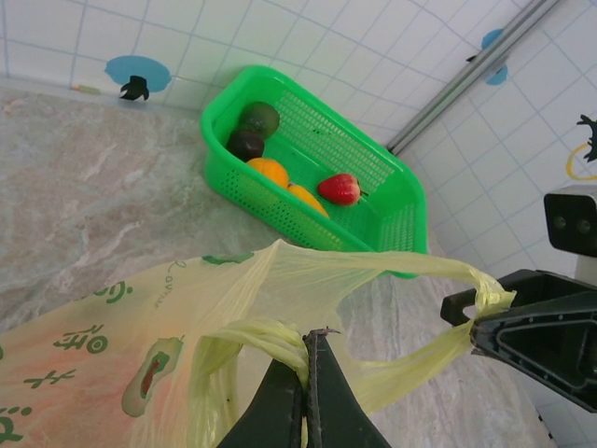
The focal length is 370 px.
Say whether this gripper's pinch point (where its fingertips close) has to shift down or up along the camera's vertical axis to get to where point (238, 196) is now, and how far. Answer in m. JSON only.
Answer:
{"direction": "up", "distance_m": 0.073}

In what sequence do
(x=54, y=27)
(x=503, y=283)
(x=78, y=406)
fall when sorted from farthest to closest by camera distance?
(x=54, y=27) → (x=78, y=406) → (x=503, y=283)

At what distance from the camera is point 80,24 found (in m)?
0.450

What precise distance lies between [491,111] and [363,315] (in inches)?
21.30

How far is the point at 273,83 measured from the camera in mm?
611

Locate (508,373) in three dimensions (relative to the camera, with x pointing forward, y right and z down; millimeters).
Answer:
(665, 389, 272)

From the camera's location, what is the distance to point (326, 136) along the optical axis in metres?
0.655

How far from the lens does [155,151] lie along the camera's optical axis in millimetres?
509

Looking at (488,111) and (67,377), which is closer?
(67,377)

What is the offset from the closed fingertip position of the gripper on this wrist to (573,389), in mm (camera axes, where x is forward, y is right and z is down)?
(107, 153, 59)

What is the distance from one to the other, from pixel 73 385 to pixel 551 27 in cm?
91.8

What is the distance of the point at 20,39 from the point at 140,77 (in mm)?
143

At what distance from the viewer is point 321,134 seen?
0.656m

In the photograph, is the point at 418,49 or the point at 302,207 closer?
the point at 302,207

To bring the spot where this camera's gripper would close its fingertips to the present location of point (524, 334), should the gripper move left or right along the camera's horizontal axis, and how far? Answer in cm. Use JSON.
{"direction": "right", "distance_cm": 13.4}

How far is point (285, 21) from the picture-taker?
1.793 feet

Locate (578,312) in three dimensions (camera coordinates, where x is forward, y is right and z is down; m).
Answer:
(0.200, 0.156, 0.048)

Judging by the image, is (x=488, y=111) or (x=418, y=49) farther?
(x=488, y=111)

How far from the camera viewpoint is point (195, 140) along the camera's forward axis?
56.2 centimetres

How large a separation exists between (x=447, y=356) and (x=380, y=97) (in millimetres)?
663

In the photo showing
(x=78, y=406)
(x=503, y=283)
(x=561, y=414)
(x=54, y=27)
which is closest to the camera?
(x=503, y=283)

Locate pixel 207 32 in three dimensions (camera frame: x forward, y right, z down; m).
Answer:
(0.517, -0.128, -0.276)

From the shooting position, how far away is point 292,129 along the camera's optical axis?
65.9cm

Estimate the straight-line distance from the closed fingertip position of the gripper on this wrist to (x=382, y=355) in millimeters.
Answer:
475

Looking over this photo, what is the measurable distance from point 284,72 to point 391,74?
23.6 centimetres

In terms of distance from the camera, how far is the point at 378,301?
0.583 metres

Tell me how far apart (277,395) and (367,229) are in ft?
2.020
